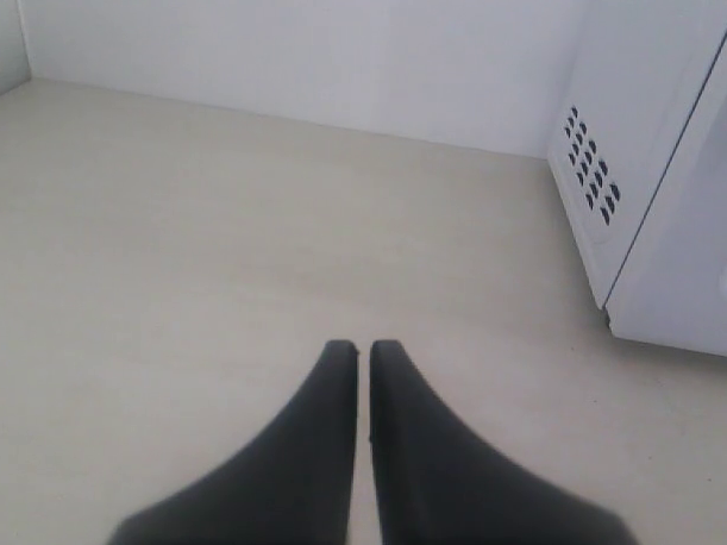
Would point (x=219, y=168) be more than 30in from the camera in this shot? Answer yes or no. No
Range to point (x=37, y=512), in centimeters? Somewhere near 26.7cm.
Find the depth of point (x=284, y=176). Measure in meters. 0.543m from the camera.
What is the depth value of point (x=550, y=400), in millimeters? I'd say 359mm.
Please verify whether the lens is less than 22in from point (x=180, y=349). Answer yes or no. Yes
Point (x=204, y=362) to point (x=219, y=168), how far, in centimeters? My estimate is 24.5cm.
